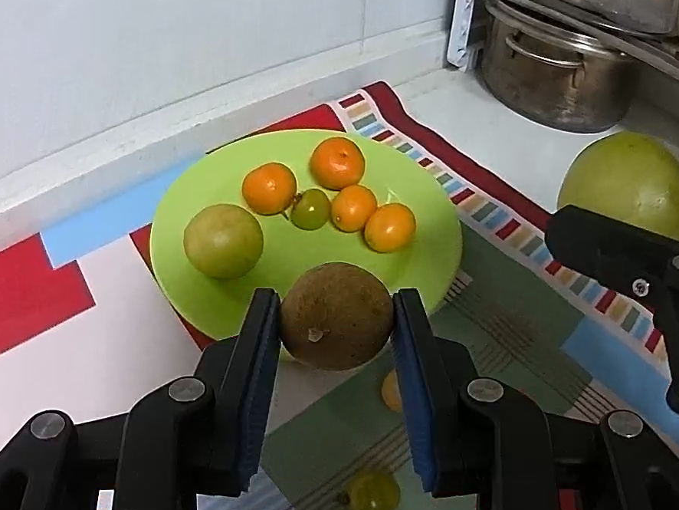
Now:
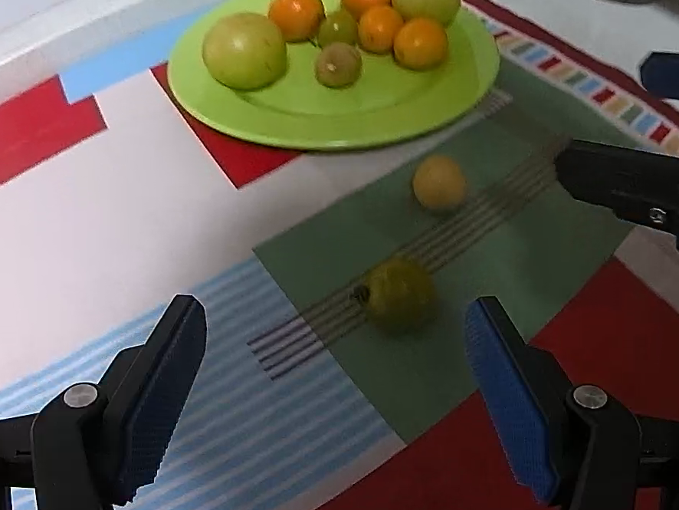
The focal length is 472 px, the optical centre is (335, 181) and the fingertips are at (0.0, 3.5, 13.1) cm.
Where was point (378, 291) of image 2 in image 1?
[356, 498]
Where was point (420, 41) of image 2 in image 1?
[391, 229]
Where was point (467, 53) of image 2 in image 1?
[433, 234]
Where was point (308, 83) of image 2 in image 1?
[283, 268]
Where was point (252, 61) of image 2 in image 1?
[232, 258]
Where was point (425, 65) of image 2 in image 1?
[394, 249]
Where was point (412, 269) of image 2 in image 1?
[382, 477]
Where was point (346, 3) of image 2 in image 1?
[316, 171]
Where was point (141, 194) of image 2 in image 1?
[138, 384]
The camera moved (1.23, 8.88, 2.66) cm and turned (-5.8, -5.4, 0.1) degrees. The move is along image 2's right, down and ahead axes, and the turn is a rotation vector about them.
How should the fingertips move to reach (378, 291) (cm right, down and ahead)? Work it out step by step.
In image 1: (356, 498)
Lens distortion: too large to triangulate
Estimated depth ≈ 16.9 cm
Right of the camera = (x - centre x) * depth / focal length = (378 - 335) * 16.9 / 472 = 1.5 cm
Down from the camera = (y - centre y) * depth / focal length = (291 - 181) * 16.9 / 472 = 3.9 cm
Offset = (right, down, depth) - fingertips = (1.5, 3.9, 16.9) - (0.0, 3.5, 13.1) = (1.5, 0.4, 3.8) cm
Between the fingers? no
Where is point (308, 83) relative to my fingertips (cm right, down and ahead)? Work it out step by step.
In image 1: (283, 268)
Lens distortion: small
With the camera's turn undone = (283, 268) rotated by (5.8, 5.4, -0.1) degrees = (328, 219)
Parallax in y = 219 - 83 = 136 px
Pixels from centre = 219 - 181 = 38 px
Depth = (focal length * move down - pixels from centre * move ahead) / parallax = (472 * 8.88 - 38 * 2.66) / 136 = (4191.36 - 101.08) / 136 = 4090.28 / 136 = 30.1 cm
Right of the camera = (x - centre x) * depth / focal length = (308 - 335) * 30.1 / 472 = -1.7 cm
Down from the camera = (y - centre y) * depth / focal length = (83 - 181) * 30.1 / 472 = -6.2 cm
Offset = (right, down, depth) - fingertips = (-1.7, -6.2, 30.1) - (0.0, 3.5, 13.1) = (-1.7, -9.7, 17.0) cm
Between the fingers? no
